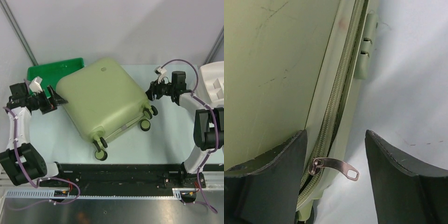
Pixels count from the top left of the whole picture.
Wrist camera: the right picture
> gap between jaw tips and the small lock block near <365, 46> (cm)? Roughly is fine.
approximately 10 cm
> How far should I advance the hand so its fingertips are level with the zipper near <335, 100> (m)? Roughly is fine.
approximately 0.03 m
